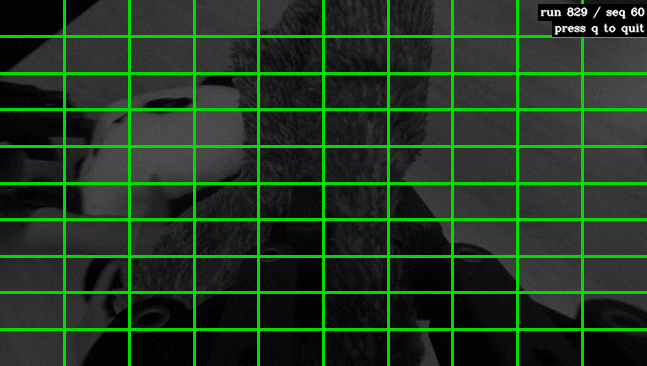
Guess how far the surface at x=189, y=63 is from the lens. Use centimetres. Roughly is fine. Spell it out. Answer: thirty-three centimetres
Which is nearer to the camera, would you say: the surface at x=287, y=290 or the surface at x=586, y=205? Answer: the surface at x=287, y=290
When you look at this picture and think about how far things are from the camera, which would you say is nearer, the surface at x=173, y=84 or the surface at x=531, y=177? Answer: the surface at x=531, y=177
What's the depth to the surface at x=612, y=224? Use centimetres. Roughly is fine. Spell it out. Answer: twenty-two centimetres
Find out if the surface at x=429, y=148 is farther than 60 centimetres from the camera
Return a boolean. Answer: false
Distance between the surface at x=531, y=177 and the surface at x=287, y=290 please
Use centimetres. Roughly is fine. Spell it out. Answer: twenty-four centimetres
